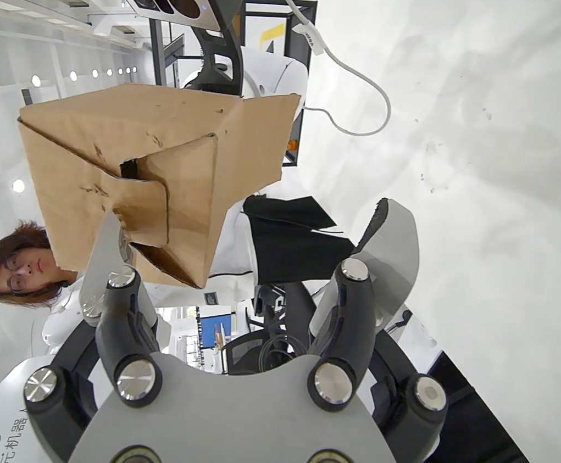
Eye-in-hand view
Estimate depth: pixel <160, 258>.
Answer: Roughly 12.4 cm
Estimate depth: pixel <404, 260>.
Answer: Roughly 9.5 cm
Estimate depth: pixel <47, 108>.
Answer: Roughly 8.6 cm
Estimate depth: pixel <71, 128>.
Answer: Roughly 8.6 cm
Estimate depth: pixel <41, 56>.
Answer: Roughly 315.6 cm
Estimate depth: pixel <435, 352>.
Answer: Roughly 75.2 cm
